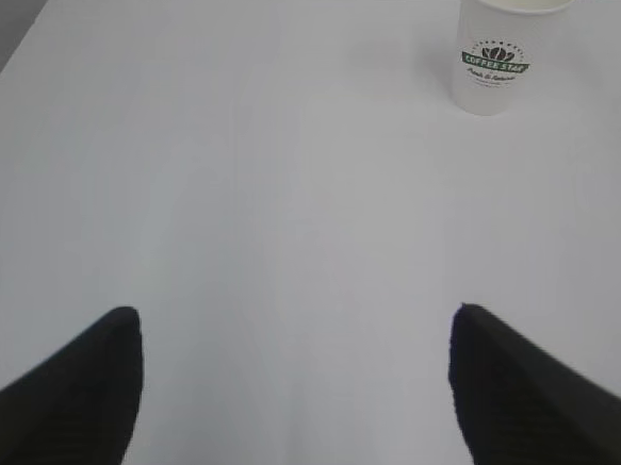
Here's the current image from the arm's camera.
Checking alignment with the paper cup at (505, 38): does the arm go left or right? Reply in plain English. That's right.
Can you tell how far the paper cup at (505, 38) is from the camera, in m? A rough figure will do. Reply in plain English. Depth: 0.44 meters.
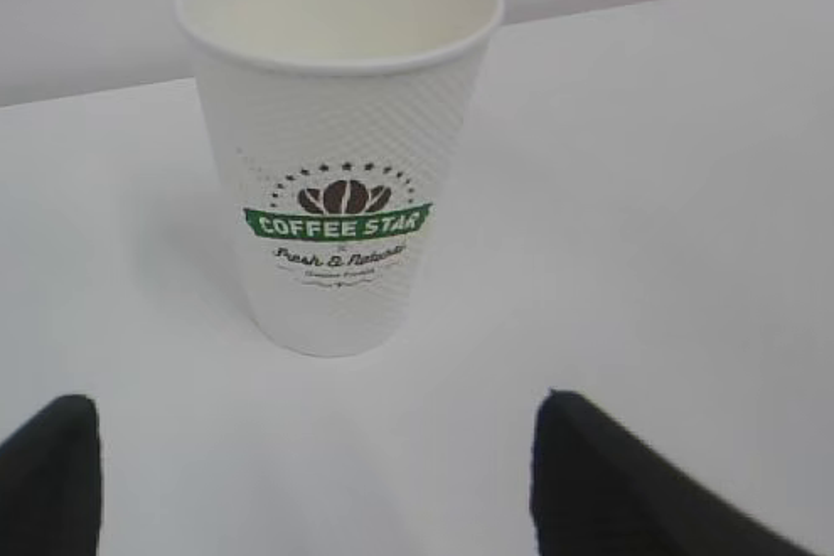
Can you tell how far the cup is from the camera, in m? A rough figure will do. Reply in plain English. Depth: 0.22 meters.
